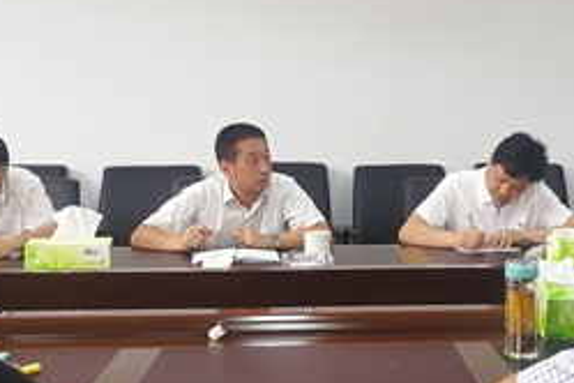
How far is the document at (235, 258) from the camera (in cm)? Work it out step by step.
Endpoints: (191, 261), (280, 256)
Physical size ≈ 26.2 cm
Size in the image = √((280 − 191)² + (261 − 256)²) = 89 px
Focal length ≈ 920 px
Depth = focal length × physical size / size in the image = 920 × 26.2 / 89 = 270.8 cm
